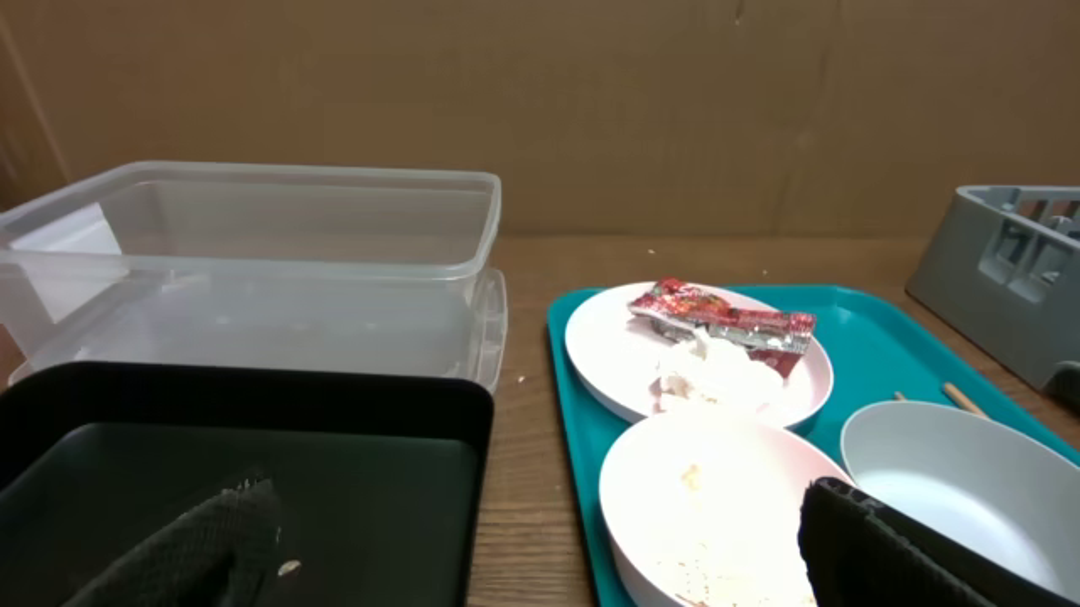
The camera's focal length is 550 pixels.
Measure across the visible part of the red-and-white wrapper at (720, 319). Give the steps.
Actual size ≈ 12.7 cm
Edge pixels: (646, 293), (805, 349)
Apparent size = √((805 − 646)² + (349 − 293)²) = 169 px
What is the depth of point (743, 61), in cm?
54.4
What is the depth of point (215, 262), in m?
0.30
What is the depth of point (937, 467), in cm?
30.6
